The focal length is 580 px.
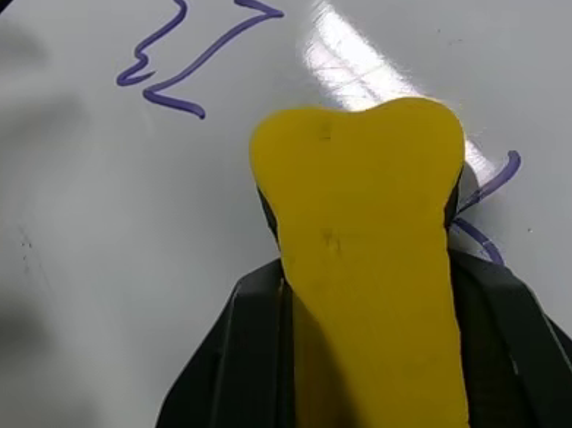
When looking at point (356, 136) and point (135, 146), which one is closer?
point (356, 136)

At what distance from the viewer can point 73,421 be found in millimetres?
135

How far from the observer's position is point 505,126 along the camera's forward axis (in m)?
0.114

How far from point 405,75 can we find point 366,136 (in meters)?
0.036

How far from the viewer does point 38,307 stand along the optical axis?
0.474 feet

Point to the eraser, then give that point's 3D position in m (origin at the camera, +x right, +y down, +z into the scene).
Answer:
(370,314), at (0.012, 0.015, 0.083)

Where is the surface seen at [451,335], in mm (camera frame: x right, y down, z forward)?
(24, 17, 81)

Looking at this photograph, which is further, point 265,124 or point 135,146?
point 135,146

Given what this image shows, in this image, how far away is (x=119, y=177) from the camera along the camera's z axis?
143 mm

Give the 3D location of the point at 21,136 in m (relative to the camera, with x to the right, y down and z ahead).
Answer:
(-0.070, -0.020, 0.155)

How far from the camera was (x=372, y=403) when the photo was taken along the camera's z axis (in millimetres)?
80

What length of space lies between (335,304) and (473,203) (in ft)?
0.147

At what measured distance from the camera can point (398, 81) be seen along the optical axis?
0.403ft

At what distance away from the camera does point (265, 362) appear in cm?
7.0

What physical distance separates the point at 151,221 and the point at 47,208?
0.101ft

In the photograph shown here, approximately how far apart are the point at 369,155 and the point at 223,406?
4.7 cm

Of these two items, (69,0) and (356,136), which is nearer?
(356,136)

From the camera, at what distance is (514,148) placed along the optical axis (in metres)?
0.113
